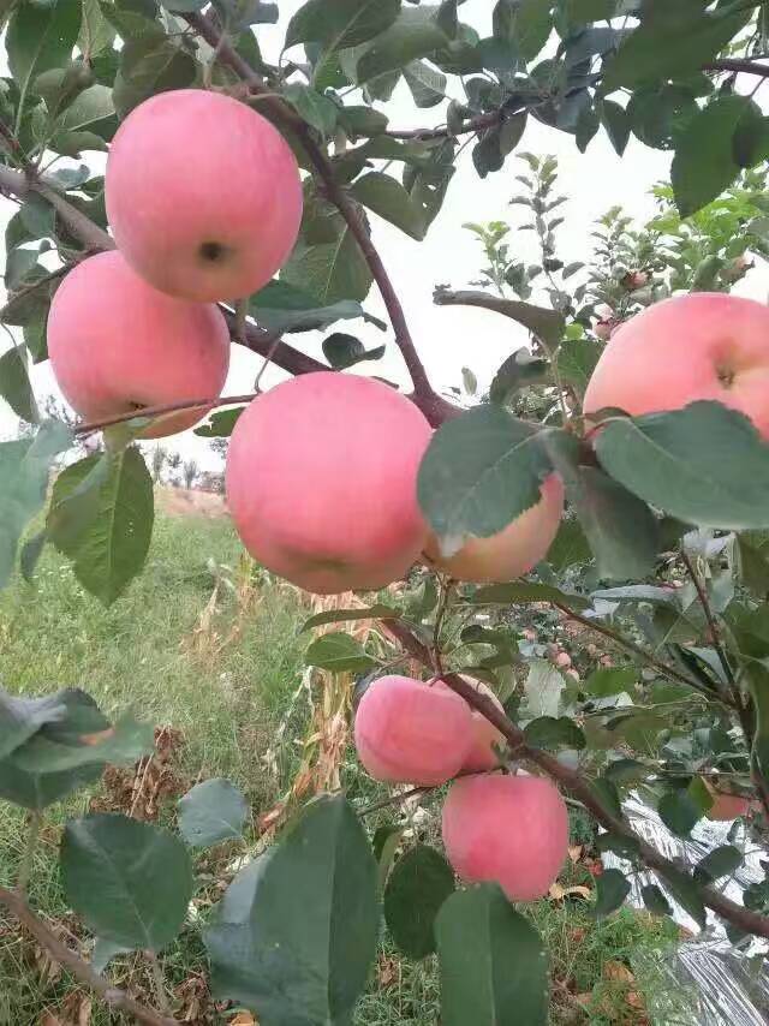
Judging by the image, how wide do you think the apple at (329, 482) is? 7.9 centimetres
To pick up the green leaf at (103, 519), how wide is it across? 4.5 centimetres
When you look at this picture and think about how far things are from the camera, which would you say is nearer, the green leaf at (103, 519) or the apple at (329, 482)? the apple
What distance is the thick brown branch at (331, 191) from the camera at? 52.9 centimetres
